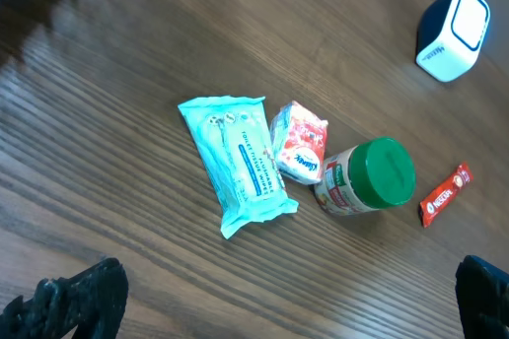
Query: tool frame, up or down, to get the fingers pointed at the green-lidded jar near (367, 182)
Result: Down.
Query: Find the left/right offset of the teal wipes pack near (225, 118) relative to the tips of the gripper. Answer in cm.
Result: 6 cm to the left.
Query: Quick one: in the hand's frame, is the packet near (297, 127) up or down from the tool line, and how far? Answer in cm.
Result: 4 cm down.
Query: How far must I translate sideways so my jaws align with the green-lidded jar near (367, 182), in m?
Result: 0.07 m to the right.
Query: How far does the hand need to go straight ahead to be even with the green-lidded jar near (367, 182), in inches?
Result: Around 7 in.
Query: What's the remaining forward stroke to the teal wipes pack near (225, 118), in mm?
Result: Around 202 mm.
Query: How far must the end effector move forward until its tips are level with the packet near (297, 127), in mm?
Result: Around 230 mm.
